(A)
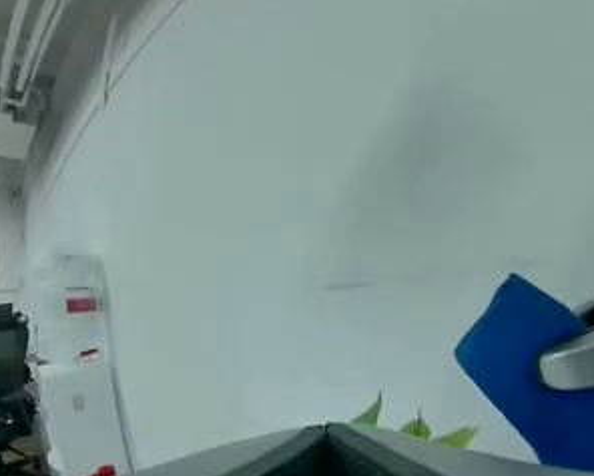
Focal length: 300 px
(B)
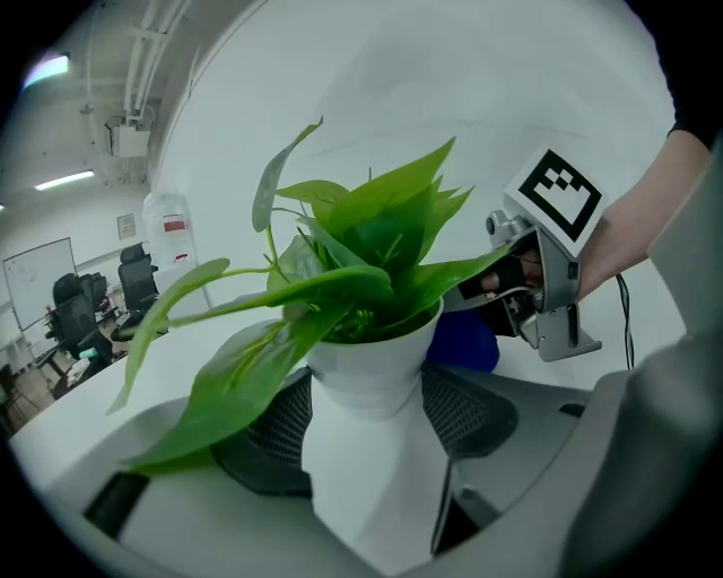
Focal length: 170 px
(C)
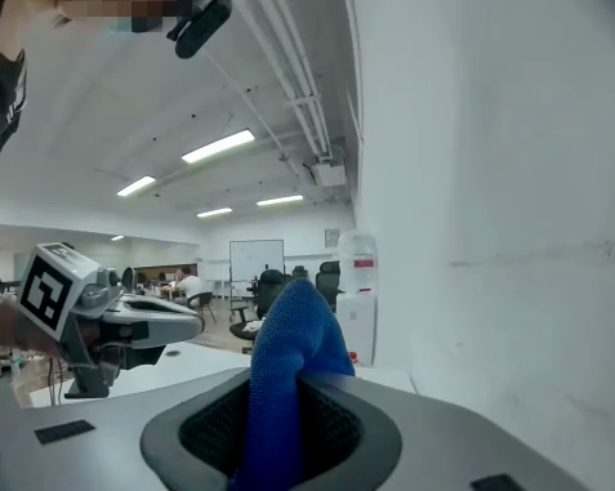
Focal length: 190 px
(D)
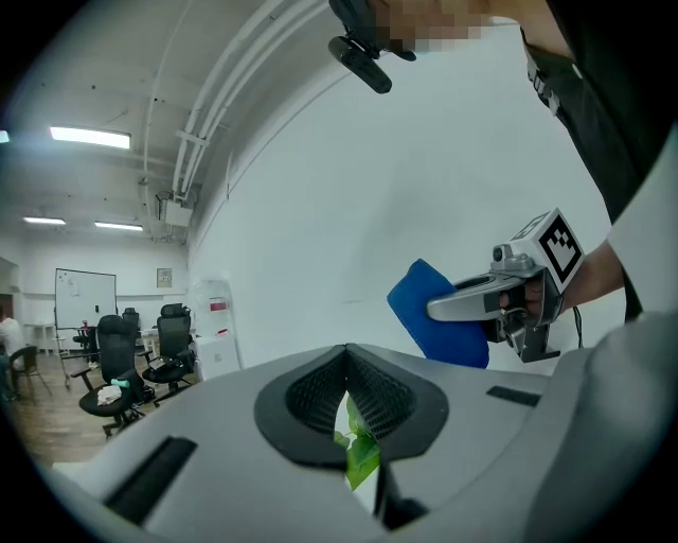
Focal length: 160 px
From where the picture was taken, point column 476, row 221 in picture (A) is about 36.0 centimeters away.
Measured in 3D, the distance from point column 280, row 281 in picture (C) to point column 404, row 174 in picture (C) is 175.7 centimeters.
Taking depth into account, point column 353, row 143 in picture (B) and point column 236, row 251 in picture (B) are 55.5 centimeters apart.
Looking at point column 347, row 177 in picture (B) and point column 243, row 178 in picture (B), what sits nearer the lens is point column 347, row 177 in picture (B).
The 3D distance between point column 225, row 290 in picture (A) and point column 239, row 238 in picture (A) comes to 12.1 centimeters.
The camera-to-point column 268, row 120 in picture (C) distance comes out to 298.5 centimeters.
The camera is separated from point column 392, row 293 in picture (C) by 85.3 centimeters.
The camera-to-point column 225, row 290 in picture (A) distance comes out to 65.5 centimeters.
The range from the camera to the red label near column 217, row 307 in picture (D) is 103.2 centimeters.
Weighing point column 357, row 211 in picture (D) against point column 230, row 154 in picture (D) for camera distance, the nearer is point column 357, row 211 in picture (D).
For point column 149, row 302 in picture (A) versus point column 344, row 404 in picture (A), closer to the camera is point column 344, row 404 in picture (A).
